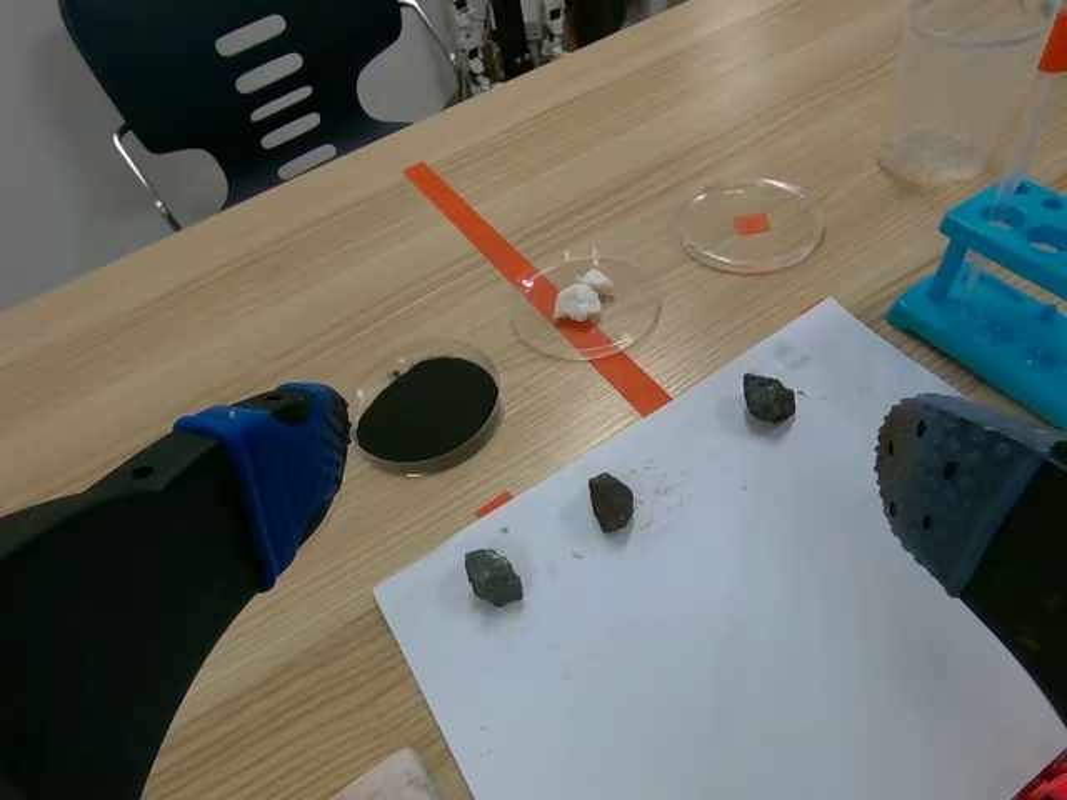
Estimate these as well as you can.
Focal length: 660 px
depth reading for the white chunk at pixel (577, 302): 15.2in
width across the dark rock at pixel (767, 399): 1.0in
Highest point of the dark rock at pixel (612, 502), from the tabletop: 0.7in
